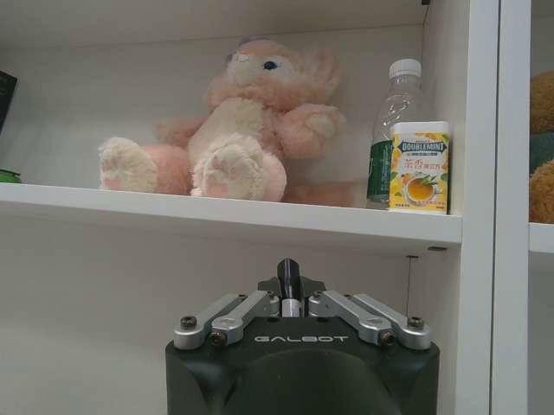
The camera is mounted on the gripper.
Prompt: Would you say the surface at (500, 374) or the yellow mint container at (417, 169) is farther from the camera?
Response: The yellow mint container at (417, 169).

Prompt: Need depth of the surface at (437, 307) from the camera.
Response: 10.7 in.

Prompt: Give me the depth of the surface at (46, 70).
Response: 26.4 in.

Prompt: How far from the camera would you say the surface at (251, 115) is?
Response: 15.9 in.

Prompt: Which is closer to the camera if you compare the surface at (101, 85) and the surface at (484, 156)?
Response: The surface at (484, 156).

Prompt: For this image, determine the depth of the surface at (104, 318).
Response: 21.3 in.

